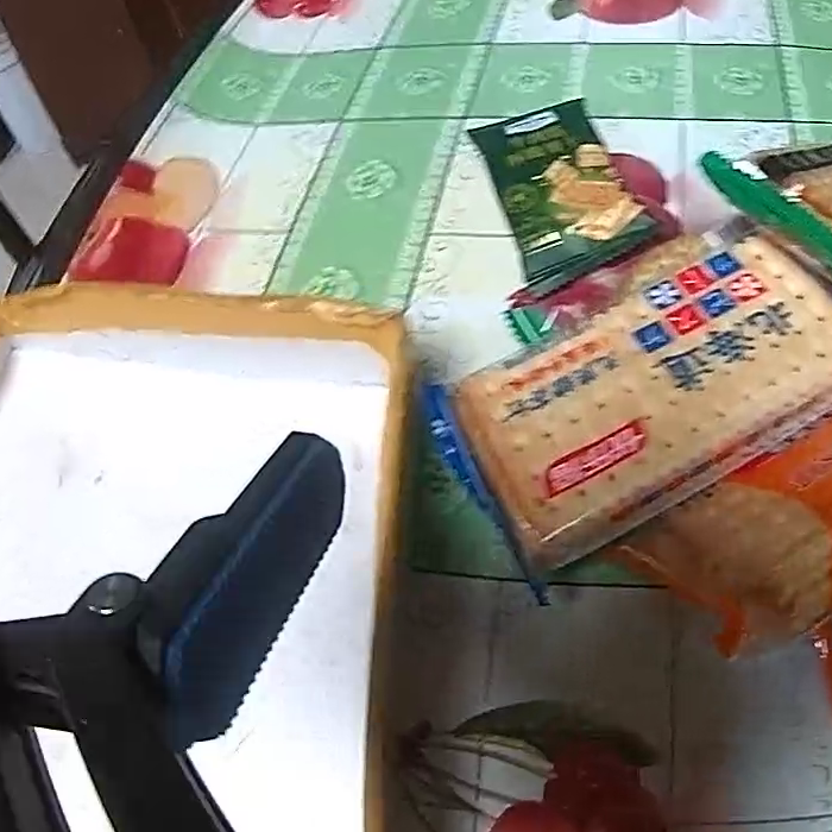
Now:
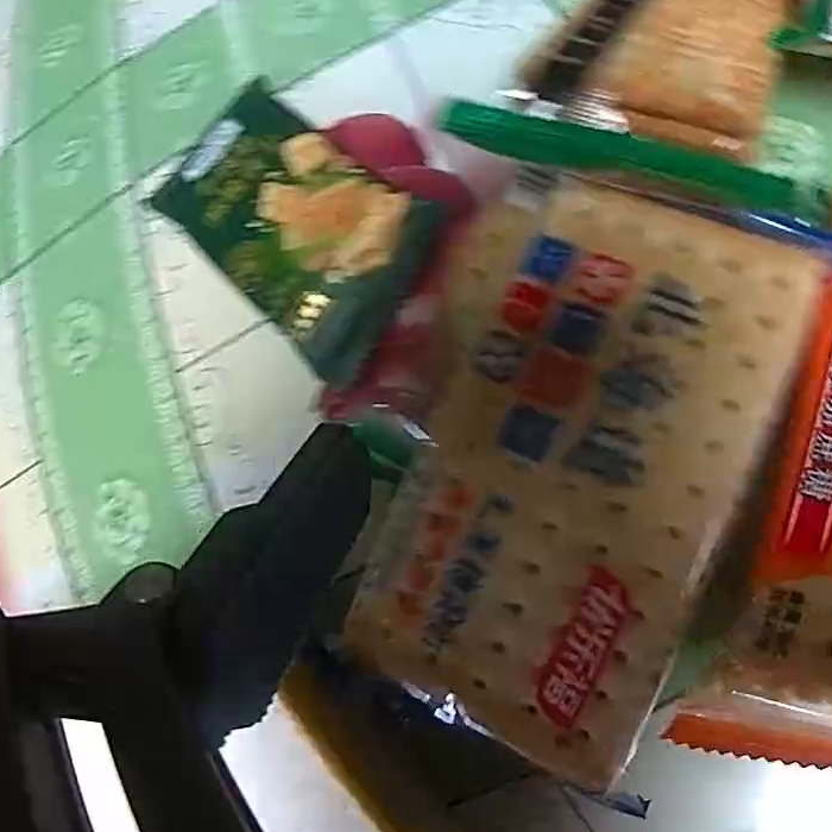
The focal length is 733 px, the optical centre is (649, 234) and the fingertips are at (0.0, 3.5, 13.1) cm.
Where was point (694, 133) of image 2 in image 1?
out of view
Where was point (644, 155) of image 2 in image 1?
[805, 223]
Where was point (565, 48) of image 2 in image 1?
[786, 164]
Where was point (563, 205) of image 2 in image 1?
[745, 247]
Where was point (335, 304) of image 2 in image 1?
[563, 245]
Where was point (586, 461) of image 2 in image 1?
[673, 367]
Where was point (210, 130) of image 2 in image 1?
[535, 113]
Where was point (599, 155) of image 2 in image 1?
[777, 225]
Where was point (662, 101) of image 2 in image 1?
[828, 204]
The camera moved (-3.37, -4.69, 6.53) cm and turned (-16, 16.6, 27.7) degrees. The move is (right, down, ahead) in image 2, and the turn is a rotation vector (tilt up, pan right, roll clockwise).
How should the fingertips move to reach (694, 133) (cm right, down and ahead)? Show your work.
Match in image 1: out of view, so can't triangulate
Depth ≈ 14.4 cm
Right of the camera = (x − centre x) × depth / focal length = (694 − 649) × 14.4 / 733 = 0.9 cm
Down from the camera = (y − centre y) × depth / focal length = (133 − 234) × 14.4 / 733 = -2.0 cm
Offset = (right, down, depth) − fingertips = (0.9, -2.0, 14.4) − (0.0, 3.5, 13.1) = (0.9, -5.5, 1.3) cm
Between the fingers? no
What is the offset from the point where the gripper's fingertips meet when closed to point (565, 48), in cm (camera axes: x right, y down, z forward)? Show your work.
Match in image 1: (786, 164)
Lens distortion: small
Without the rotation = (786, 164) rotated by (16, -16.6, -27.7) degrees = (477, -55)
Parallax in y = -55 − 48 = -103 px
Pixels from centre = -55 − 234 = -289 px
Depth = (focal length × move down − pixels from centre × move ahead) / parallax = (733 × (-4.69) − (-289) × 6.53) / (-103) = (-3437.77 − (-1887.17)) / (-103) = -1550.6 / (-103) = 15.1 cm
Right of the camera = (x − centre x) × depth / focal length = (565 − 649) × 15.1 / 733 = -1.7 cm
Down from the camera = (y − centre y) × depth / focal length = (48 − 234) × 15.1 / 733 = -3.8 cm
Offset = (right, down, depth) − fingertips = (-1.7, -3.8, 15.1) − (0.0, 3.5, 13.1) = (-1.7, -7.3, 2.0) cm
Between the fingers? no
